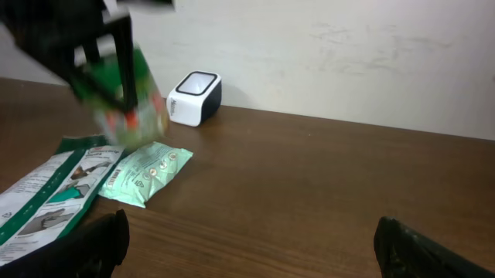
(1) Is the target, the long green packet at 145,171, left or right of where the fingers are? Tell me briefly.
Solution: Should be left.
(2) how far till the fingertips are even with the long green packet at 145,171
(in cm) Tell me briefly.
Solution: Around 21.7 cm forward.
